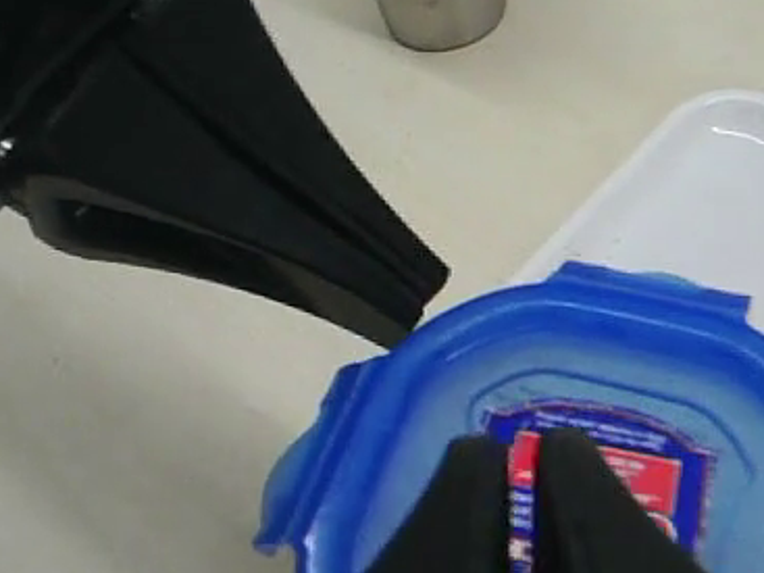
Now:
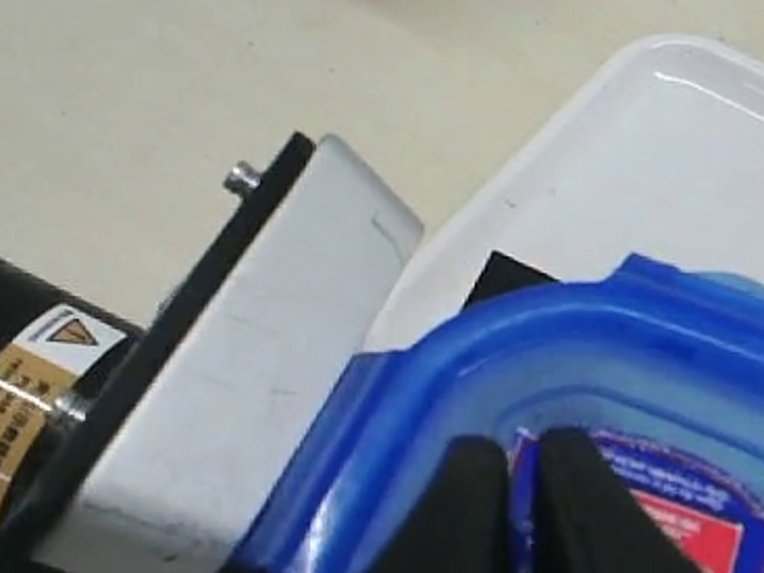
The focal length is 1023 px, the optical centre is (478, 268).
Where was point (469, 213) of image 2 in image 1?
[534, 262]
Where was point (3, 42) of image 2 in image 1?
hidden
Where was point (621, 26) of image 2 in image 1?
[678, 84]
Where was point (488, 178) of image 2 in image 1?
[552, 229]
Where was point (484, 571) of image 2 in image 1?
on the gripper
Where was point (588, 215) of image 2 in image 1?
[645, 262]
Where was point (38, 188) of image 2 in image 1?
hidden
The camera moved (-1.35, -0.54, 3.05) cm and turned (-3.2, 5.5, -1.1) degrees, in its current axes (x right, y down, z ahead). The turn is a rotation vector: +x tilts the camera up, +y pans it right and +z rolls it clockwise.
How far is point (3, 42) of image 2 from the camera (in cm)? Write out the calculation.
Same point in image 1: hidden, so can't triangulate
Estimated depth ≈ 46.2 cm
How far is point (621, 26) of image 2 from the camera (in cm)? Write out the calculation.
Same point in image 1: (678, 84)
Lens distortion: small
Without the rotation = (678, 84) rotated by (3.2, -5.5, 1.1) degrees = (583, 30)
Disparity in x = 583 − 621 = -38 px
Pixels from centre = 583 − 478 = 105 px
Depth = (focal length × move right − pixels from centre × move ahead) / disparity = (1023 × (-1.35) − 105 × 3.05) / (-38) = (-1381.05 − 320.25) / (-38) = -1701.3 / (-38) = 44.8 cm
